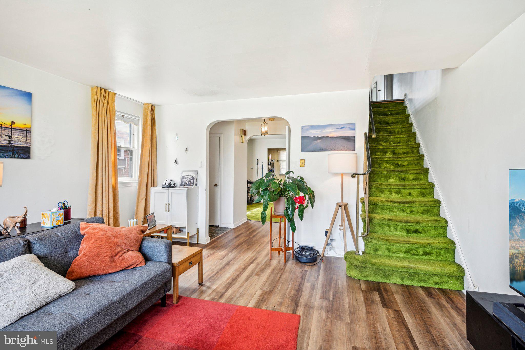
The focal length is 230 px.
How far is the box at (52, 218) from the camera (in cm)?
205.1
